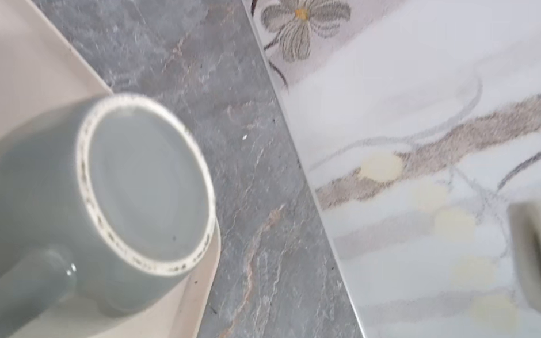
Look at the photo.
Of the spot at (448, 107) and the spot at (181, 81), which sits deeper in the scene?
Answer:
the spot at (448, 107)
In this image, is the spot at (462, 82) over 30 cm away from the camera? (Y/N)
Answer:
Y
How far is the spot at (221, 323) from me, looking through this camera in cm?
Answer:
26.7 cm
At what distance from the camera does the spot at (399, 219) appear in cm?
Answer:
51.9 cm
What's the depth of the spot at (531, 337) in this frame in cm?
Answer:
48.8 cm
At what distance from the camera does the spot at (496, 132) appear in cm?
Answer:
47.3 cm
